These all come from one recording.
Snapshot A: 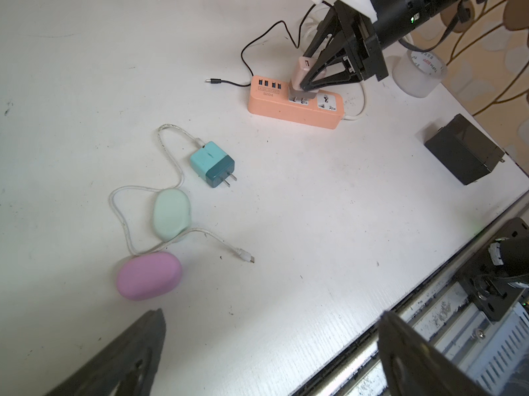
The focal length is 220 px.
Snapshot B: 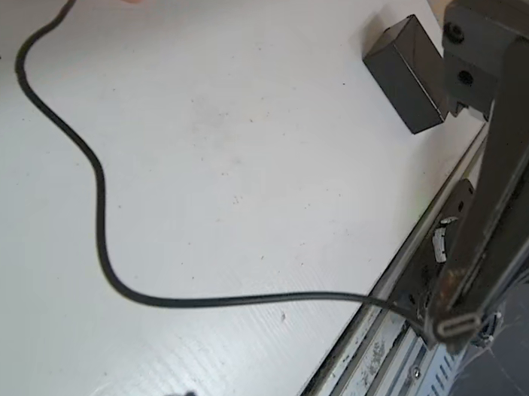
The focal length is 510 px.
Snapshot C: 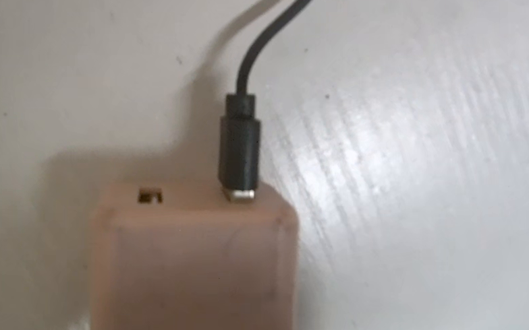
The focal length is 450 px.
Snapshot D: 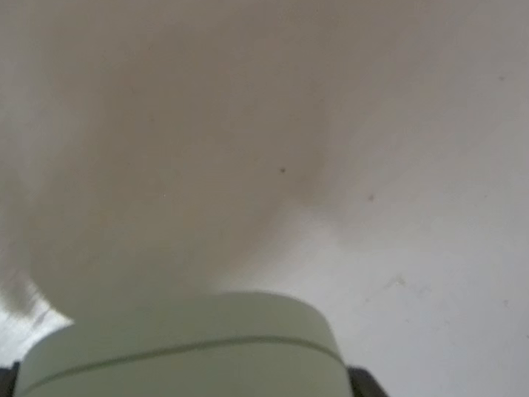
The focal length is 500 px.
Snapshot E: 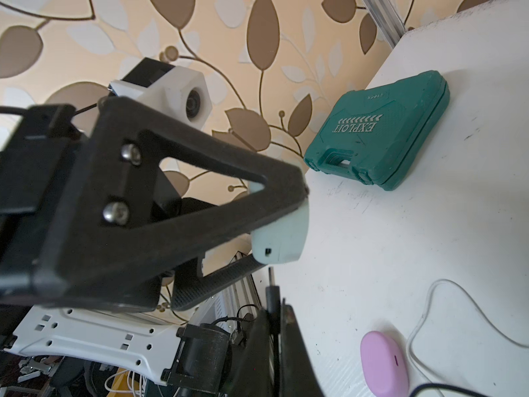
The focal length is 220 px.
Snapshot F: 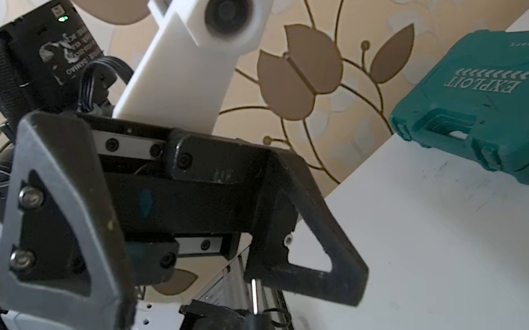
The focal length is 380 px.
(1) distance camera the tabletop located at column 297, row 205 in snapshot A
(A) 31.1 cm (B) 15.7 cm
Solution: A
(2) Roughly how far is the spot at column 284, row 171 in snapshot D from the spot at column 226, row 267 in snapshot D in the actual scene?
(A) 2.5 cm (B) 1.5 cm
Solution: A
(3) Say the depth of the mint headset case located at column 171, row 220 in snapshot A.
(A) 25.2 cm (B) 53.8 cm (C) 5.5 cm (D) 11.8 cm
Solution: A
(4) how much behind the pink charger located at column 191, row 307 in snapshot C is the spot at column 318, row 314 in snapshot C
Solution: 3.2 cm.
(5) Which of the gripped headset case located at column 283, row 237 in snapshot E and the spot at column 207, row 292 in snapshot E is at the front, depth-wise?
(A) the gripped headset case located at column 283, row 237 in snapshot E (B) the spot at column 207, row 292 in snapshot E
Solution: A
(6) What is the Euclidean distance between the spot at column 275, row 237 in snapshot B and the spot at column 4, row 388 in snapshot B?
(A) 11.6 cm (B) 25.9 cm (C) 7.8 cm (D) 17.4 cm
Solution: D
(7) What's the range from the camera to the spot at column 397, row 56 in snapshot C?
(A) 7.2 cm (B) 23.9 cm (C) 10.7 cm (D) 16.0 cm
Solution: C
